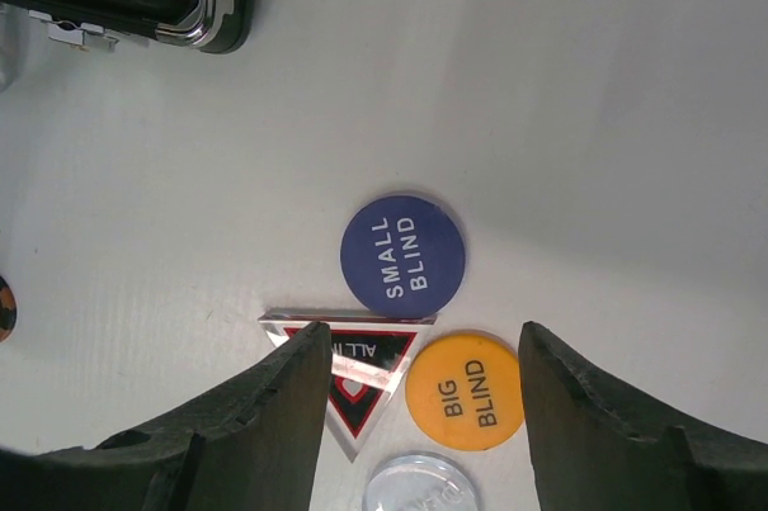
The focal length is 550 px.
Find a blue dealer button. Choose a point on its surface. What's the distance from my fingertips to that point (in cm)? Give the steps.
Where the fingertips would meet: at (425, 332), depth: about 14.9 cm
Blue dealer button: at (401, 245), depth: about 20.5 cm
Ahead = object depth - fingertip depth = 20.5 - 14.9 = 5.6 cm
Right of the fingertips: about -0.9 cm
Down from the fingertips: about -2.6 cm
Distance = sqrt(ahead^2 + right^2 + down^2) = sqrt(5.6^2 + (-0.9)^2 + (-2.6)^2) = 6.2 cm
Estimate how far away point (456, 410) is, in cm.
21.7
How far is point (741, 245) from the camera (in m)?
0.188
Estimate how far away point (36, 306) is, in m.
0.243
